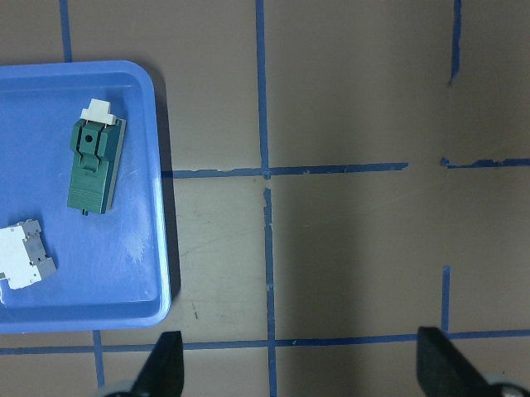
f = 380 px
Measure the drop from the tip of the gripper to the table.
The drop is 13.7 in.
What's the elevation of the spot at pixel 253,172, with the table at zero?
It's 0.0 in up.
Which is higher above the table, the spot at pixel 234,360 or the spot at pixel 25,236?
It's the spot at pixel 25,236.
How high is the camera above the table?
It's 19.6 in up.
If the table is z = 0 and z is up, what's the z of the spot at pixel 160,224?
It's 1.1 in up.
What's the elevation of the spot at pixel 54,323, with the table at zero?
Its height is 1.0 in.
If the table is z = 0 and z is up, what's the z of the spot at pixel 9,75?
It's 1.0 in up.
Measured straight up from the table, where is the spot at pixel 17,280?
It's 1.4 in up.
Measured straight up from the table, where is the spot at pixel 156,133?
It's 1.1 in up.
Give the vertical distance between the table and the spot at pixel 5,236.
Its height is 1.4 in.
